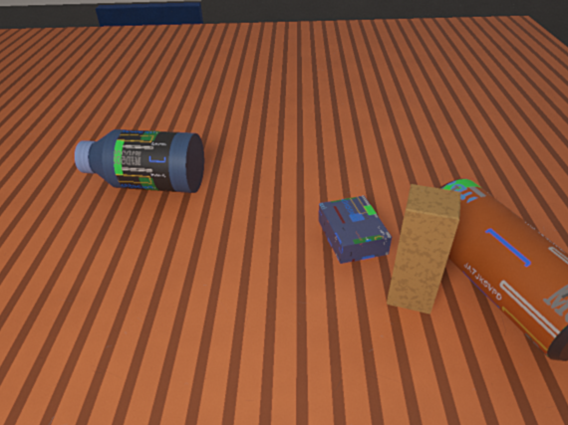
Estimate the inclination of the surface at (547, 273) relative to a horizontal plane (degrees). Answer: 25 deg
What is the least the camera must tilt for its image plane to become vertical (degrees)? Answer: 38 deg
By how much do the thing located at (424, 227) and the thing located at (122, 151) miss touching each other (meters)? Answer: 0.187 m
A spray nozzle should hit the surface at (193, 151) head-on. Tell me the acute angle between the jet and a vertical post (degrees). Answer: 90 deg
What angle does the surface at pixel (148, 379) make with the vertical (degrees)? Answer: 90 deg
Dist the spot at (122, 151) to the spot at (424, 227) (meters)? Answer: 0.263 m
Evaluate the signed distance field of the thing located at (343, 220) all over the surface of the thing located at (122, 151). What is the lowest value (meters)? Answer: 0.115 m
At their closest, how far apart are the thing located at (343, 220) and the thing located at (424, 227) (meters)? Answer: 0.023 m
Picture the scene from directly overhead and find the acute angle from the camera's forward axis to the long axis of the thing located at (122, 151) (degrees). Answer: 81 deg
